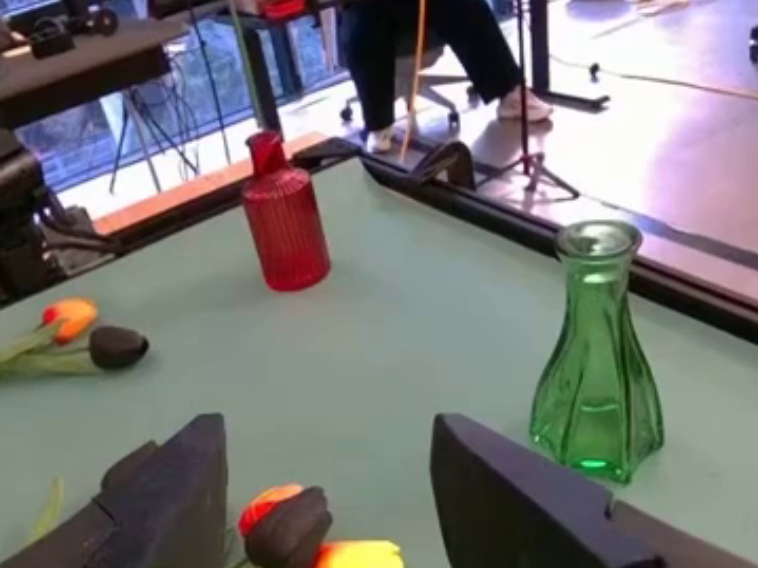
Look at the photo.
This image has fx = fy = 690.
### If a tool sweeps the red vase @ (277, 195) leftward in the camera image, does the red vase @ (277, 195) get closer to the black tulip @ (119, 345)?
yes

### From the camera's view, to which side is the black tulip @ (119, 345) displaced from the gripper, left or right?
left

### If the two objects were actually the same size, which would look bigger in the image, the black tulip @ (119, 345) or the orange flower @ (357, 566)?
the orange flower

